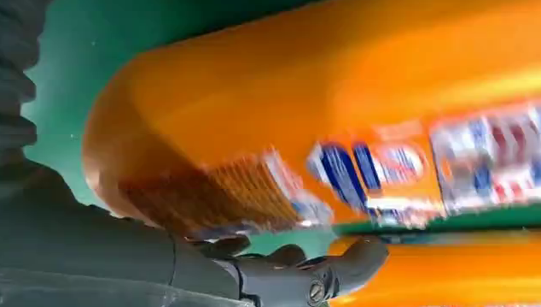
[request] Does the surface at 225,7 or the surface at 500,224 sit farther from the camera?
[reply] The surface at 500,224 is further away.
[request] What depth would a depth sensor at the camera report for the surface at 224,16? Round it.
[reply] Depth: 14 centimeters.
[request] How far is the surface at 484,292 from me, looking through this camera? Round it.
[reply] Close to 27 centimeters.
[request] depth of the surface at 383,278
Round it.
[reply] The surface at 383,278 sits about 31 centimeters away.
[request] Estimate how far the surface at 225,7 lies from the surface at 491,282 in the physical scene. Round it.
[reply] Around 27 centimeters, point to point.
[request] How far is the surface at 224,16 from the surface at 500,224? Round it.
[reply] 27 centimeters
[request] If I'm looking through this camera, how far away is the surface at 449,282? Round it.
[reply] I'd say 28 centimeters.
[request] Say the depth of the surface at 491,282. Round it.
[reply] Somewhere near 27 centimeters.
